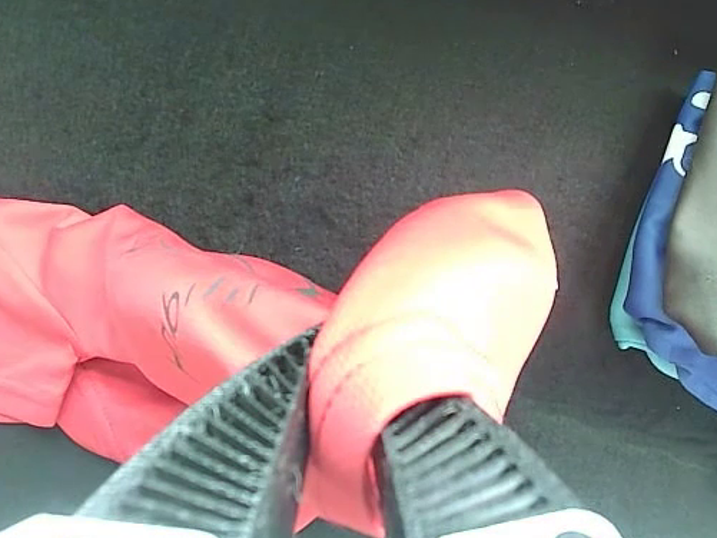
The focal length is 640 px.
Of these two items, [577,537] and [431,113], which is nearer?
[577,537]

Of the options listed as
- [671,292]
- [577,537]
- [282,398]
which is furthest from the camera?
[671,292]

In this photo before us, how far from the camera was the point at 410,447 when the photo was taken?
0.098 m

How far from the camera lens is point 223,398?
0.109 m

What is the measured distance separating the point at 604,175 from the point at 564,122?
1.38 inches

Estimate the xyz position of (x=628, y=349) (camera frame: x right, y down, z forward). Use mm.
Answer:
(135, 40, 319)

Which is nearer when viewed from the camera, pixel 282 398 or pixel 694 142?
pixel 282 398

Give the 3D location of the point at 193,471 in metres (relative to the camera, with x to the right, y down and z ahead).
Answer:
(-0.023, 0.028, 0.092)

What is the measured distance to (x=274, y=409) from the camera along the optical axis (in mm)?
108

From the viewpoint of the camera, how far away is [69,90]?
0.336 metres

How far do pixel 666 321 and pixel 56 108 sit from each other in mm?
309

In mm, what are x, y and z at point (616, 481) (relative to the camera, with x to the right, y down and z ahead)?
(124, 102, 310)

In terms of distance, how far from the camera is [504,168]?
332 mm

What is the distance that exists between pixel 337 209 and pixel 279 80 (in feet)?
0.248

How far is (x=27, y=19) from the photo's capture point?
0.341m

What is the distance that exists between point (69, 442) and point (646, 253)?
282 millimetres

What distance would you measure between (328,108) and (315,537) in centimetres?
21.1

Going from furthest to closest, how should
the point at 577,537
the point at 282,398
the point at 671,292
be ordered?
the point at 671,292, the point at 282,398, the point at 577,537

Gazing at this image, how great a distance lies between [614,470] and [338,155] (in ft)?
0.677

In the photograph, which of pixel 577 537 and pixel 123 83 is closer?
pixel 577 537

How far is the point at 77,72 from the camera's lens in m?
0.337

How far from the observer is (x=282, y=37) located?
341 mm

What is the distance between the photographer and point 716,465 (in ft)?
1.020
